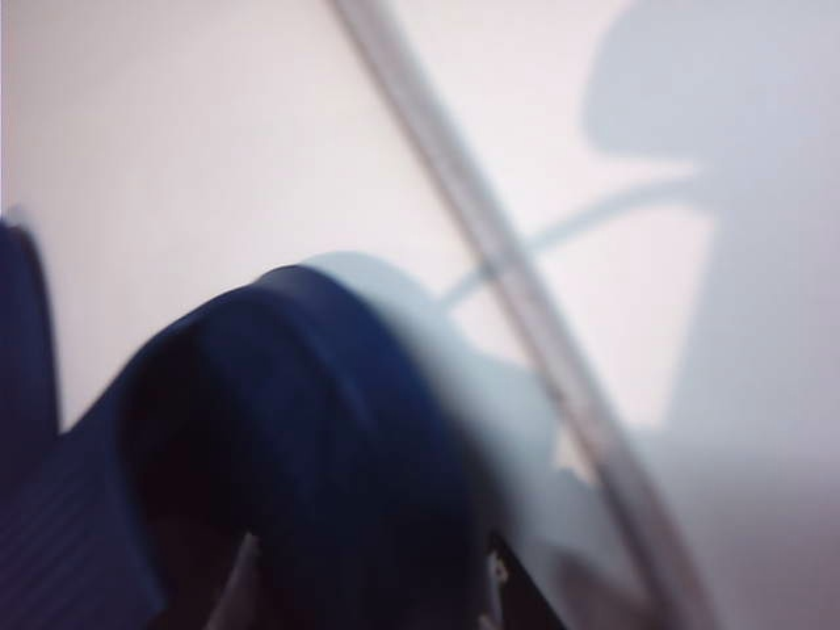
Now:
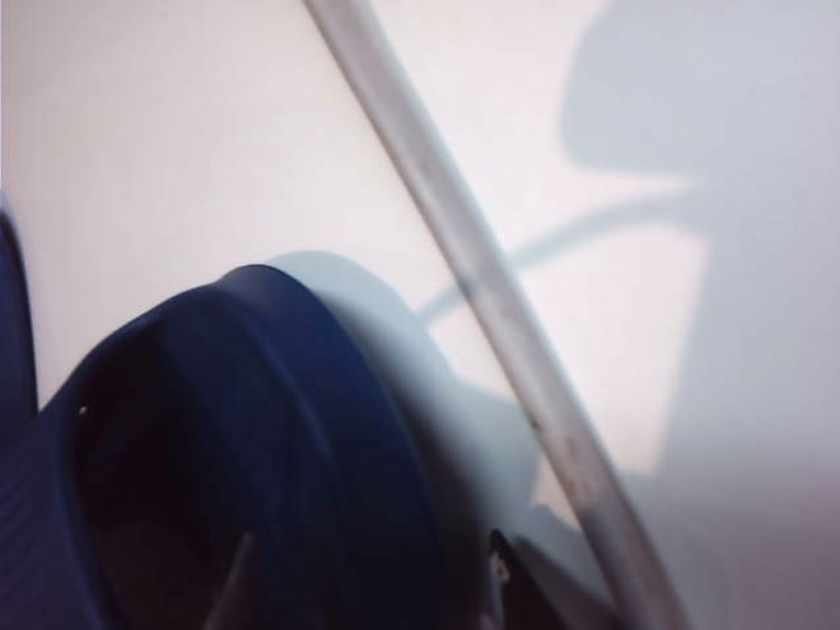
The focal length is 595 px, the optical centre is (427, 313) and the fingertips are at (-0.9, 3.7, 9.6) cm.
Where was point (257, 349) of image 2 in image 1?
[300, 340]
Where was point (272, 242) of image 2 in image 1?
[301, 245]
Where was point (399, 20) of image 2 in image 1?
[423, 19]
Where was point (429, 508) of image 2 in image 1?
[462, 481]
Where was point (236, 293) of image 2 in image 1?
[278, 291]
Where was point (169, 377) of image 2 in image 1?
[209, 373]
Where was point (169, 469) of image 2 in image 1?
[211, 460]
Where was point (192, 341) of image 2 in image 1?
[231, 339]
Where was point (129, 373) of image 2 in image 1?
[170, 372]
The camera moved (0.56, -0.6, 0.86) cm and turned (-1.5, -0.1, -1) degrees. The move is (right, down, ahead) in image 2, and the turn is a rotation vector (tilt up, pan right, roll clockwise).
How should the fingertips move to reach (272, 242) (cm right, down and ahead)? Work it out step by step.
Match in image 1: (301, 245)
Lens distortion: small
Without the rotation = (301, 245) rotated by (1.5, 0.1, 1) degrees = (303, 227)
Parallax in x = 303 - 272 = 31 px
Pixels from centre = 303 - 427 = -124 px
Depth = (focal length · move right - pixels from centre · move ahead) / parallax = (595 · 0.56 - (-124) · 0.86) / 31 = (333.2 - (-106.64)) / 31 = 439.84 / 31 = 14.2 cm
Right of the camera = (x - centre x) · depth / focal length = (272 - 427) · 14.2 / 595 = -3.7 cm
Down from the camera = (y - centre y) · depth / focal length = (242 - 313) · 14.2 / 595 = -1.7 cm
From the fingertips = (right, down, depth) - fingertips = (-3.7, -1.7, 14.2) - (-0.9, 3.7, 9.6) = (-2.8, -5.4, 4.6) cm
Between the fingers? no
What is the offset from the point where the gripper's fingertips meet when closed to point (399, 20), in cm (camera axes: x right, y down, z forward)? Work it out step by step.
Match in image 1: (423, 19)
Lens distortion: small
Without the rotation = (423, 19) rotated by (1.5, 0.1, 1) degrees = (429, -1)
Parallax in x = 429 - 399 = 30 px
Pixels from centre = 429 - 427 = 2 px
Depth = (focal length · move right - pixels from centre · move ahead) / parallax = (595 · 0.56 - 2 · 0.86) / 30 = (333.2 - 1.72) / 30 = 331.48 / 30 = 11.0 cm
Right of the camera = (x - centre x) · depth / focal length = (399 - 427) · 11.0 / 595 = -0.5 cm
Down from the camera = (y - centre y) · depth / focal length = (20 - 313) · 11.0 / 595 = -5.4 cm
From the fingertips = (right, down, depth) - fingertips = (-0.5, -5.4, 11.0) - (-0.9, 3.7, 9.6) = (0.4, -9.1, 1.4) cm
Between the fingers? no
